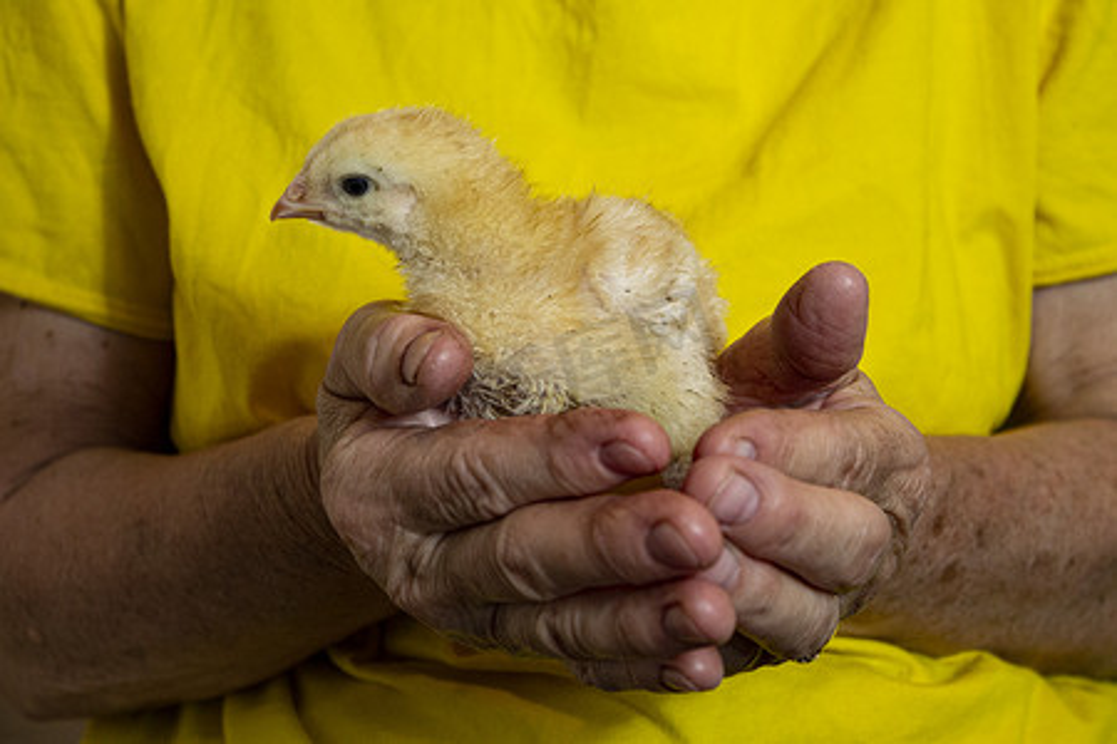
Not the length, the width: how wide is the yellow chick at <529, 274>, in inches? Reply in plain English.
The physical width of the yellow chick at <529, 274> comes out to 2.4 inches.
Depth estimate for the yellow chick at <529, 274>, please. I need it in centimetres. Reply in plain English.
The z-distance from the camera to the yellow chick at <529, 274> is 42.5 centimetres.
